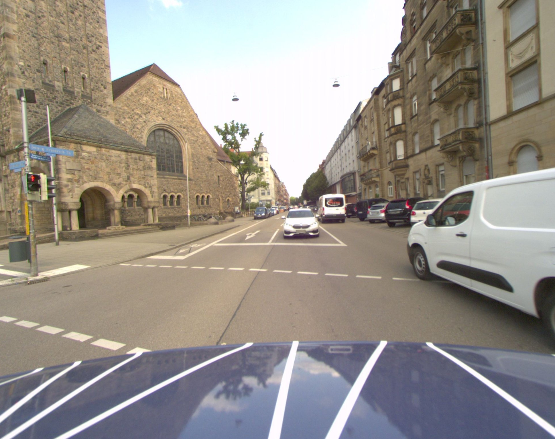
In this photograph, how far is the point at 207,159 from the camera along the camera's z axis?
1535 inches

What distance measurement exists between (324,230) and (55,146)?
17900 mm

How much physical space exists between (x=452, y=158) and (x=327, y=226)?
33.2 ft

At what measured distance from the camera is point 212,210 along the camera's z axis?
130ft

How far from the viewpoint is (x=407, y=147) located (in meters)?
25.5

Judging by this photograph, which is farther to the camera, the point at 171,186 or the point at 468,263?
the point at 171,186

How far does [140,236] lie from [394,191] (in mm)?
26302

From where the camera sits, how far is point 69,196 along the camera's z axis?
18.1 metres

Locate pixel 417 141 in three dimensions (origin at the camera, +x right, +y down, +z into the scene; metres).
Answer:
(13.44, -7.41, 23.71)

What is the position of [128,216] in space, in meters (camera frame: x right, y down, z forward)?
(-15.51, -0.35, 28.71)

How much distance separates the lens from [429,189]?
22.6 metres

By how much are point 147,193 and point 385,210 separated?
19072 mm

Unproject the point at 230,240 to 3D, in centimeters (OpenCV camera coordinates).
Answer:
(-260, 118, 1518)

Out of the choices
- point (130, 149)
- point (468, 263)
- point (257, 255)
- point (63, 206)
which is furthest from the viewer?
point (130, 149)

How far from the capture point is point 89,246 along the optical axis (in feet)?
50.0

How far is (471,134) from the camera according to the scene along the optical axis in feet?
50.3

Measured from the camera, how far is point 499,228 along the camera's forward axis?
9.18 feet

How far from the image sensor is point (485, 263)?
3.02 meters

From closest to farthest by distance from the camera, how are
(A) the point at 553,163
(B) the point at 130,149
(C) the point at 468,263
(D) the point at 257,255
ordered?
(C) the point at 468,263 → (D) the point at 257,255 → (A) the point at 553,163 → (B) the point at 130,149

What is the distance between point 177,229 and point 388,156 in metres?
25.5

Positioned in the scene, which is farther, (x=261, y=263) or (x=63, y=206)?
(x=63, y=206)

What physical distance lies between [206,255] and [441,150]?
56.7ft

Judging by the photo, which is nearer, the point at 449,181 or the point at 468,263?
the point at 468,263
